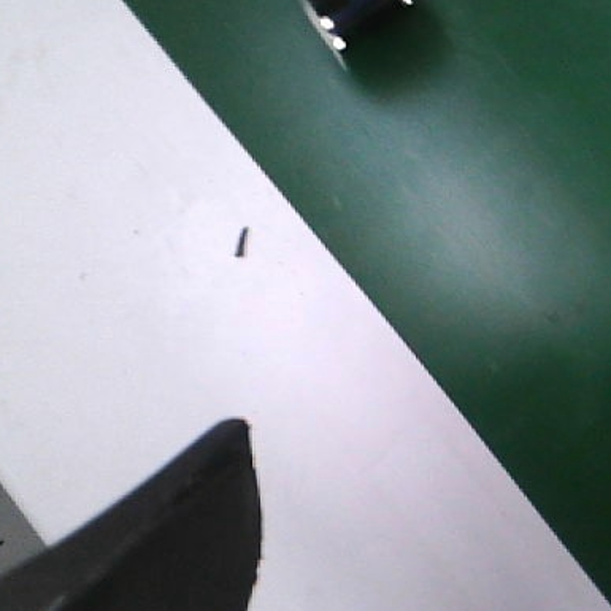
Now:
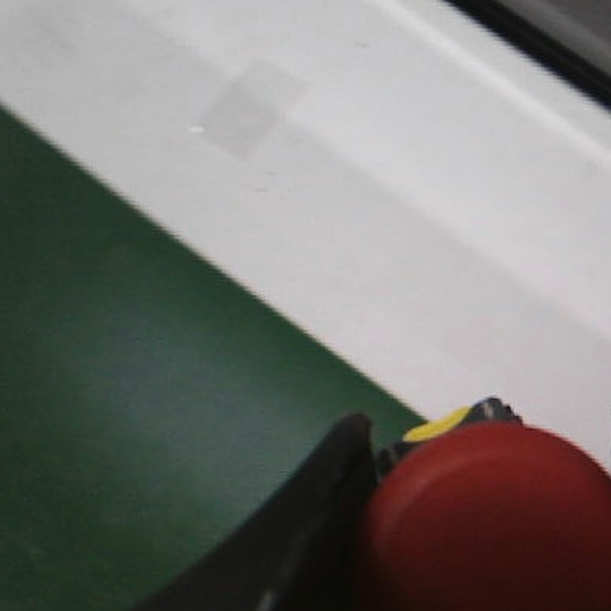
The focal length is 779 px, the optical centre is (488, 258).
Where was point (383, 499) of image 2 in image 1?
on the gripper
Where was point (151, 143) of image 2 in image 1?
out of view
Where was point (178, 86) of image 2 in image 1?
out of view
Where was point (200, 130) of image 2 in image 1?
out of view
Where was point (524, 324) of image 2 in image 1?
out of view
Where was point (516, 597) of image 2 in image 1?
out of view
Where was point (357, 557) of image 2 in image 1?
on the gripper
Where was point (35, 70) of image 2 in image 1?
out of view
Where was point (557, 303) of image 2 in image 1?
out of view
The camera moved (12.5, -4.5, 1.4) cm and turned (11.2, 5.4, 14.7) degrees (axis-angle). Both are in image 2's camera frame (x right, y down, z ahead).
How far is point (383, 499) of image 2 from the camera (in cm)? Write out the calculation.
Same point in image 1: it moves with the camera, so can't triangulate
Depth by eye ~ 9.2 cm
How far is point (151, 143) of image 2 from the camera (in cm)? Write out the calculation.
Same point in image 1: out of view, so can't triangulate
Depth by eye ~ 34.9 cm
